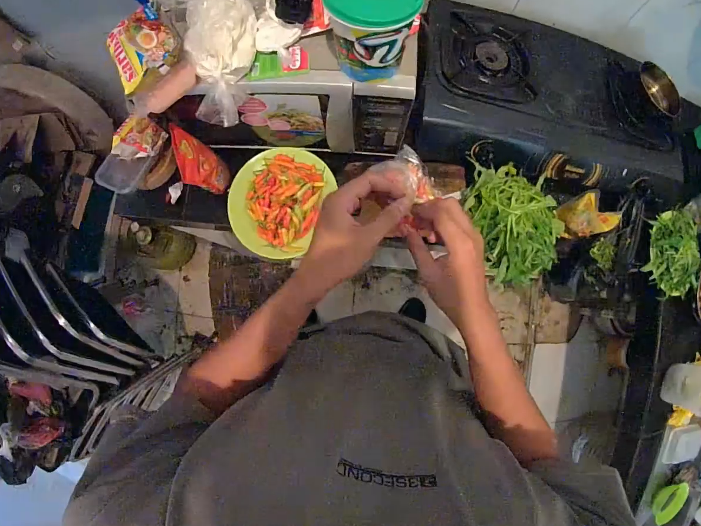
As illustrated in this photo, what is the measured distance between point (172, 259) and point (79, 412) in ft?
2.82

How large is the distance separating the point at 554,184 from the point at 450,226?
0.47 metres

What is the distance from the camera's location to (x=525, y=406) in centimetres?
38.4

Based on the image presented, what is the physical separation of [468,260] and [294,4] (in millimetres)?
446

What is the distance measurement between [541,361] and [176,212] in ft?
5.69

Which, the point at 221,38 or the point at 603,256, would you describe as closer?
the point at 221,38

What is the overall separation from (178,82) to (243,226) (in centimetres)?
31.3

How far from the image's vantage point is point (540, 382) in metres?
1.46

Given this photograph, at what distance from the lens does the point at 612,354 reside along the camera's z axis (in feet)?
4.30

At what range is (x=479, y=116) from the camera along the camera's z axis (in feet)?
2.09

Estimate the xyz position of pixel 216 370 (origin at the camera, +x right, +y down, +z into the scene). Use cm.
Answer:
(-15.8, 12.8, 39.5)

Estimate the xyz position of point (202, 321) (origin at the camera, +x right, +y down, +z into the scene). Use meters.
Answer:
(-0.668, 0.273, 1.533)

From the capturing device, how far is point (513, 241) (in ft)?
1.96

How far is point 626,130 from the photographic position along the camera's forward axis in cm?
60.5

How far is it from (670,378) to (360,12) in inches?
43.21

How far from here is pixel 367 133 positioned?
24.15 inches

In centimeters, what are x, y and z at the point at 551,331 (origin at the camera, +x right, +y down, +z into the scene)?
(89.2, 32.4, 143.1)

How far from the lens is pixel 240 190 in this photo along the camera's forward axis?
0.69 m

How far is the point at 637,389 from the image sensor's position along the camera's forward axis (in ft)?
3.85
